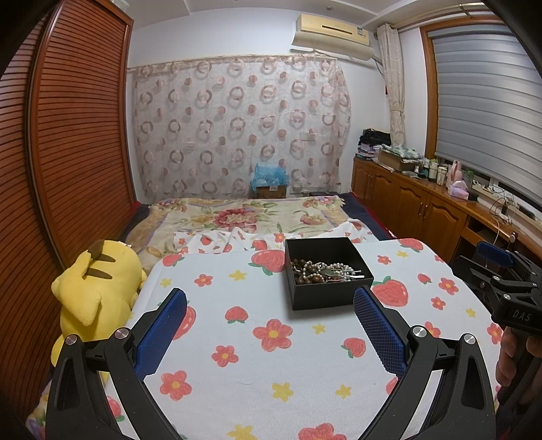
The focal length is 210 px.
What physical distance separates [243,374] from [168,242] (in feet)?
2.805

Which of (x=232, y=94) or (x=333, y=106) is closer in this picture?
(x=232, y=94)

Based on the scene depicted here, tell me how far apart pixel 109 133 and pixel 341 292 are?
4.076 ft

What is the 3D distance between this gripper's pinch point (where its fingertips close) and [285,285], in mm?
243

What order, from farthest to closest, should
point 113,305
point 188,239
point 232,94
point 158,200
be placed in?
point 158,200 → point 232,94 → point 188,239 → point 113,305

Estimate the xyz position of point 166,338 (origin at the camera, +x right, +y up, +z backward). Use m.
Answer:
(-0.048, -0.050, -0.077)

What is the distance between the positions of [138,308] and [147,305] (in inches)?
0.75

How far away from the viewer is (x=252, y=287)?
358mm

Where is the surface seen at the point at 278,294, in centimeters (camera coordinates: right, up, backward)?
(1.2, -10.9, -34.4)

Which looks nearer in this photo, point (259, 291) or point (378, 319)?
point (378, 319)

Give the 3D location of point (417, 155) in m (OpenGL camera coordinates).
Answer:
(1.303, 0.663, -1.430)

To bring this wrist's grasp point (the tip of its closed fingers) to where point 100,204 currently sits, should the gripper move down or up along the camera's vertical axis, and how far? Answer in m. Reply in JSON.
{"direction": "up", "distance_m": 0.159}

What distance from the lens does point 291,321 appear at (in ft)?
0.959

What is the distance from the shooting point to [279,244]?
94.1 centimetres

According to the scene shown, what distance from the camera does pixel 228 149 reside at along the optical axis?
1.965m

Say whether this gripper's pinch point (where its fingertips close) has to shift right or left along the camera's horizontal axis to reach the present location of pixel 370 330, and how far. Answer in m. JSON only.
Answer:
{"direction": "right", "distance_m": 0.046}

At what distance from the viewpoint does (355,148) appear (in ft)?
6.985

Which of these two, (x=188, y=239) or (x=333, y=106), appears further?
(x=333, y=106)

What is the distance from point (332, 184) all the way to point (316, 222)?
1.190 meters

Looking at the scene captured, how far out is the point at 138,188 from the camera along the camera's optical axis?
76.19 inches

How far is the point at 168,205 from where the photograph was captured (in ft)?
4.238

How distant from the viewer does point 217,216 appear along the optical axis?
1.272 metres

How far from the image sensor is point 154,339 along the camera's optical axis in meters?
0.067

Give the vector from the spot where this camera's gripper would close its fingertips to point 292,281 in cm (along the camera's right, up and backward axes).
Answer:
(3.2, -4.0, -16.9)

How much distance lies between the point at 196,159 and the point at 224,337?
201.8cm

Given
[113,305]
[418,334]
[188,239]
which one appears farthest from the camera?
[188,239]

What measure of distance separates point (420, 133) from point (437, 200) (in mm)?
911
